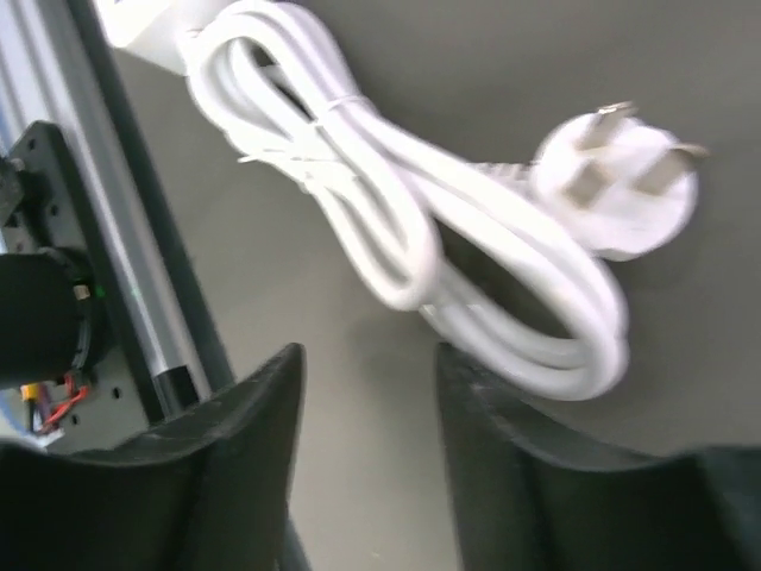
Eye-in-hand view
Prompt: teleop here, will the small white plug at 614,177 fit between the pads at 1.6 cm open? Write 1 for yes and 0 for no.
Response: 0

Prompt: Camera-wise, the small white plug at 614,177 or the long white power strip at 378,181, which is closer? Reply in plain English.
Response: It's the small white plug.

